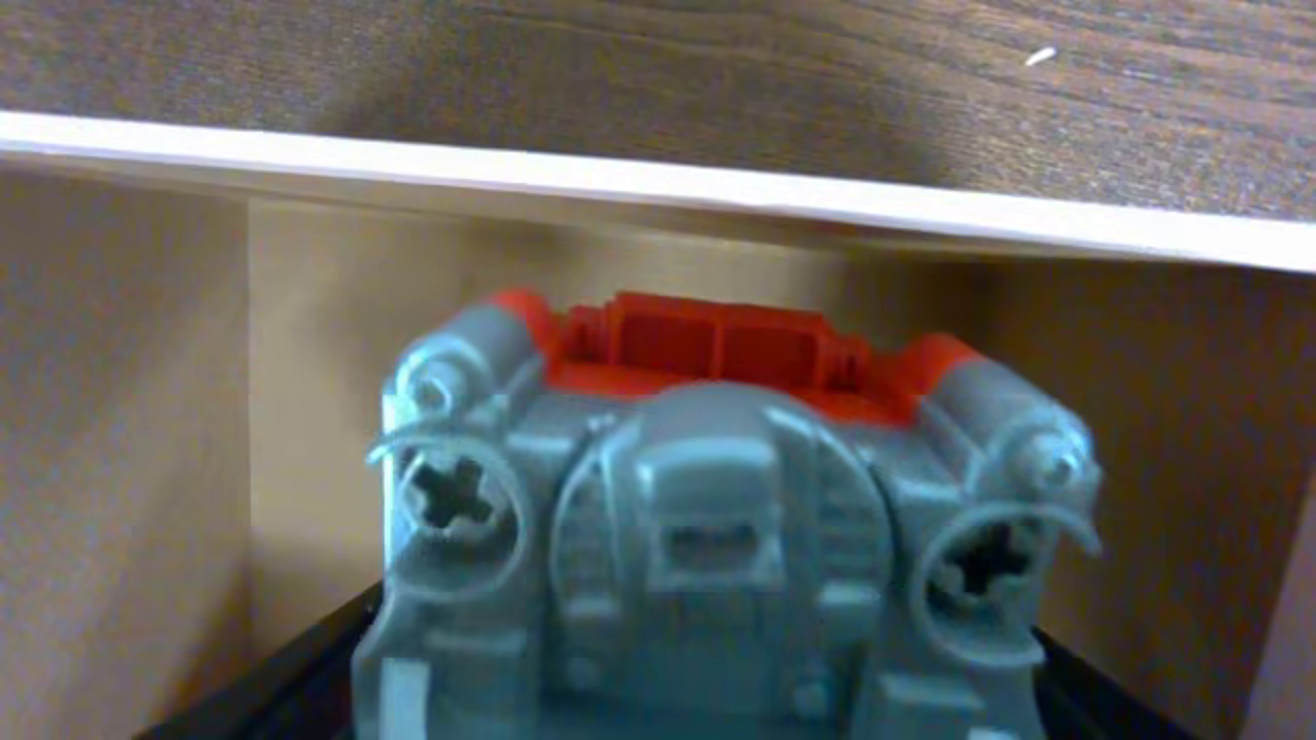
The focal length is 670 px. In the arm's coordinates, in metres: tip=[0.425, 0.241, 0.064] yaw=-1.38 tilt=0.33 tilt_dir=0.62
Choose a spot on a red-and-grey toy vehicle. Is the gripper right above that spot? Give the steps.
Red-and-grey toy vehicle: pixel (733, 512)
Going straight down, the gripper lands at: (650, 612)
Gap right in the image: about 0.012 m
Gap up in the image: about 0.025 m
Image right, in the arm's axes = (cos(yaw), sin(yaw)) = (cos(-1.38), sin(-1.38)) = (0.190, -0.982)
Image up, in the arm's axes = (-sin(yaw), cos(yaw)) = (0.982, 0.190)
Move = gap right * image right + gap up * image up = 0.012 * (0.190, -0.982) + 0.025 * (0.982, 0.190) = (0.027, -0.007) m
Target = tip + move = (0.425, 0.241) + (0.027, -0.007) = (0.452, 0.234) m
Length of the move = sqrt(0.027^2 + (-0.007)^2) = 0.028 m
Lined up (within 0.02 m)? 0.028 >= 0.02, so no
